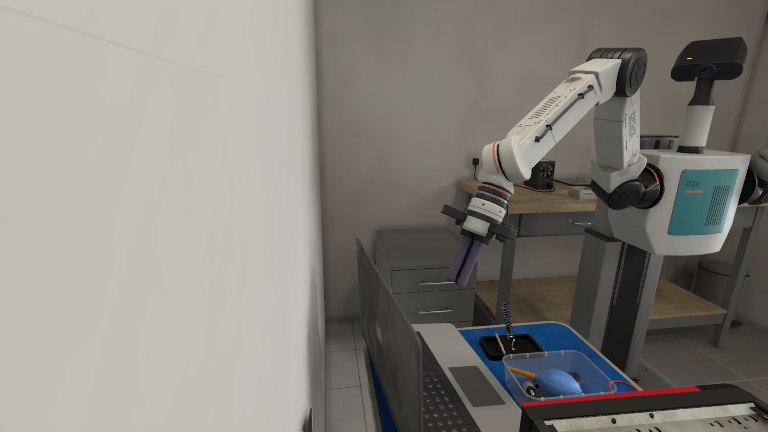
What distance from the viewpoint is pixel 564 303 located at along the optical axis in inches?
83.64

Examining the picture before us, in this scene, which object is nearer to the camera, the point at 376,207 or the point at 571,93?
the point at 571,93

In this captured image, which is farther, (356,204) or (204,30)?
(356,204)

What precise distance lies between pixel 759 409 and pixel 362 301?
70.2cm

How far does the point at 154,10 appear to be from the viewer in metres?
0.07

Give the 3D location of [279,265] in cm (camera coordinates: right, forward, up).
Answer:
(-7.1, 25.4, -3.4)

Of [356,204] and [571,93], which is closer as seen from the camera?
[571,93]

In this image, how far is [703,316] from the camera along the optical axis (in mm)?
2065

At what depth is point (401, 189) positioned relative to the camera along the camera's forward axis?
2.21 m

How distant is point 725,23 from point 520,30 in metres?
1.32

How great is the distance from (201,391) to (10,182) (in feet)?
0.24

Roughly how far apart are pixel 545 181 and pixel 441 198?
0.59 metres

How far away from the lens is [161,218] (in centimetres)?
7.5

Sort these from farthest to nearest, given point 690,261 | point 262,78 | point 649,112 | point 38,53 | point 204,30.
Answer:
1. point 690,261
2. point 649,112
3. point 262,78
4. point 204,30
5. point 38,53

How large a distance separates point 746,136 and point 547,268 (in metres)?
1.51

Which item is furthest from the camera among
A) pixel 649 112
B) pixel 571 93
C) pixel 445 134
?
pixel 649 112

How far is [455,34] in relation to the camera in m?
2.02

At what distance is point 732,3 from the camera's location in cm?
221.1

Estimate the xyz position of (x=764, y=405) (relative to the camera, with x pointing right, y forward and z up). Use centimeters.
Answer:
(56.7, 55.4, -28.2)

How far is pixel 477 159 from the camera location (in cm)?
219.1

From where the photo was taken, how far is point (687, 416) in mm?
544

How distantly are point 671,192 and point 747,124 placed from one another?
2077 mm

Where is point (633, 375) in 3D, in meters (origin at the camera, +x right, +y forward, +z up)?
(0.995, 1.483, -0.636)
